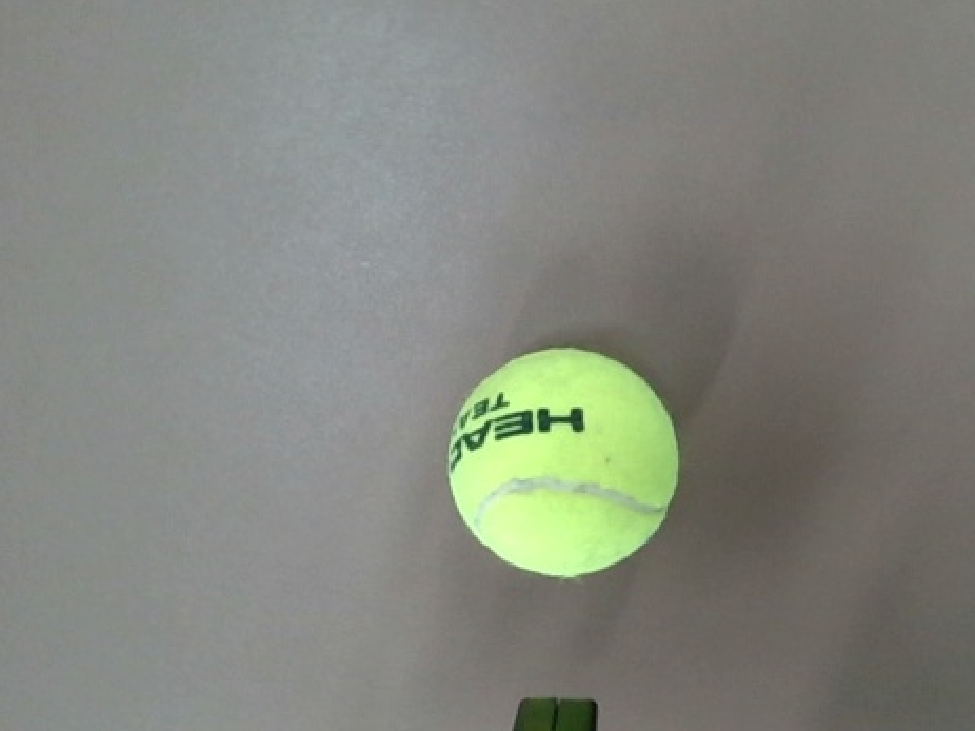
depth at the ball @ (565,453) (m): 0.214
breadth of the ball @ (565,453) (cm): 6.4
